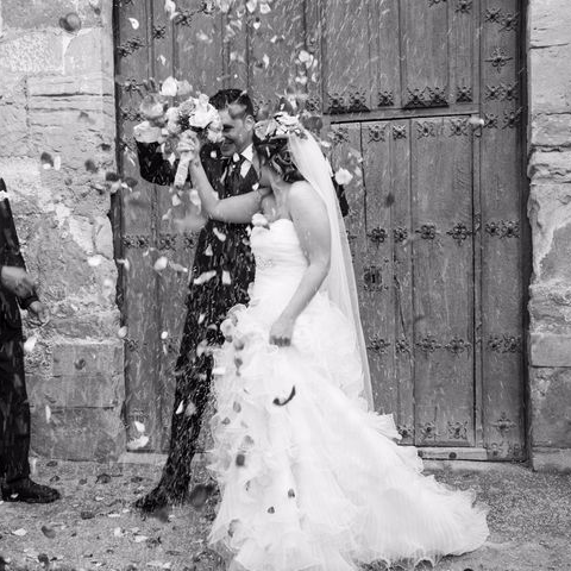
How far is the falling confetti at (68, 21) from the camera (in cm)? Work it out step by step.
Edges: (59, 22), (81, 22)
Real size ≈ 12.4 cm
Size in the image = 81 − 59 = 22 px
Focal length ≈ 820 px
Depth = focal length × real size / size in the image = 820 × 12.4 / 22 = 462.2 cm
